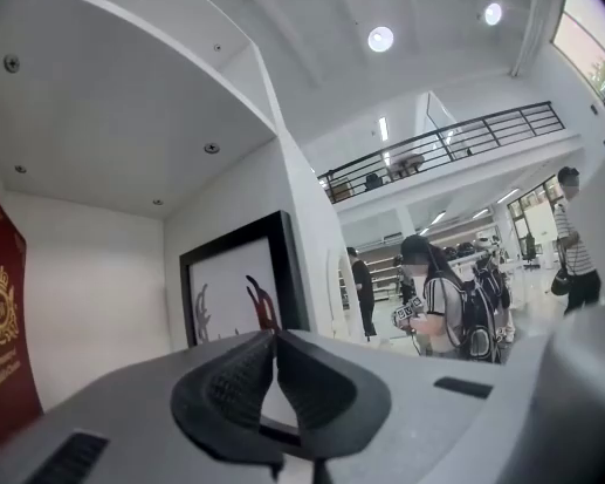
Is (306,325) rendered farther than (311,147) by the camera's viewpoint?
No

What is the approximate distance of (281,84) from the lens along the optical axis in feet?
9.446

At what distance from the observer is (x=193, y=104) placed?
9.8 centimetres

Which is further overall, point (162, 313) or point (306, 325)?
point (162, 313)

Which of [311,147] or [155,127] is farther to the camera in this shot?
[311,147]

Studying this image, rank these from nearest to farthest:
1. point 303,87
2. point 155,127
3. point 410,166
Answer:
point 155,127, point 303,87, point 410,166

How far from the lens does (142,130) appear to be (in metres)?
0.096

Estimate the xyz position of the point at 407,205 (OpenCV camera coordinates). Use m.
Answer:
(2.009, -0.686, 3.173)

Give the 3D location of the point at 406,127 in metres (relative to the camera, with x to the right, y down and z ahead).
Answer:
(2.713, -2.879, 3.836)

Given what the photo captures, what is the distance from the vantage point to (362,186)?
154.53 inches

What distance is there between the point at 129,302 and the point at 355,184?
431.5 cm

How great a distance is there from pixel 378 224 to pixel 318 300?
4079mm

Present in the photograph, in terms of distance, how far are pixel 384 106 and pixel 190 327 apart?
4931mm

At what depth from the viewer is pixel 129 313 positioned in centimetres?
16.2

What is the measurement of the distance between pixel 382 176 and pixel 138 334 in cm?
430.6

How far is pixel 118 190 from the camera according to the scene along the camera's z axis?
142 millimetres

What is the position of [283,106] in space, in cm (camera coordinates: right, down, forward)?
(-31.8, -293.6, 328.7)

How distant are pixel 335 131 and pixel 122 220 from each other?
469.4 centimetres

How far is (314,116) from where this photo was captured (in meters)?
3.540

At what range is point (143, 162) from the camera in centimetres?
12.6

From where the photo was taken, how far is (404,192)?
317.2cm

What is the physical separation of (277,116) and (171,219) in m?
0.213

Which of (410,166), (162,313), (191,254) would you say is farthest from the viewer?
(410,166)
